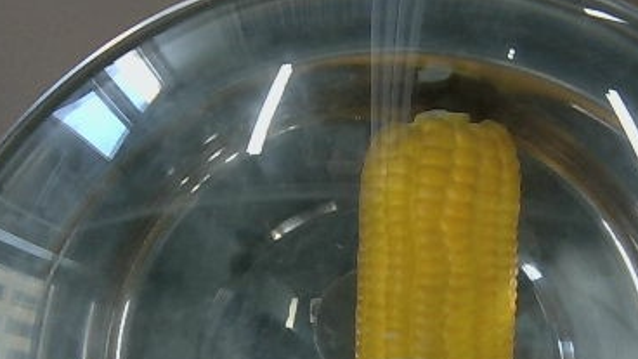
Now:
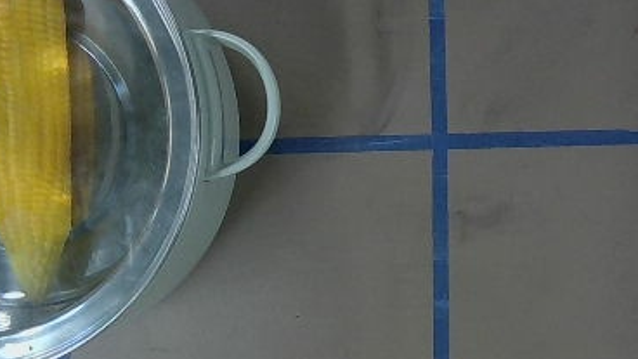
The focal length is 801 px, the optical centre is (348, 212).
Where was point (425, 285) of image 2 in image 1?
out of view
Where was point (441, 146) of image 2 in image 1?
out of view
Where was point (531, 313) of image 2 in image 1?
out of view
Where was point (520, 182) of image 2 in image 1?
out of view
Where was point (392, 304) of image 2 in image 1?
out of view
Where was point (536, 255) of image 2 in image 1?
out of view
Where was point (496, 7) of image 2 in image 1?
out of view
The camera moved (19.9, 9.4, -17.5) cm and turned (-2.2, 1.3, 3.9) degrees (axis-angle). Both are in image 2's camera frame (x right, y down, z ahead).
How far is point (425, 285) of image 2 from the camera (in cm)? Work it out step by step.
Same point in image 1: out of view, so can't triangulate
Depth by eye: about 51.1 cm
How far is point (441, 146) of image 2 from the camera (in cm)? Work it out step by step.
Same point in image 1: out of view, so can't triangulate
Depth by eye: about 50.4 cm
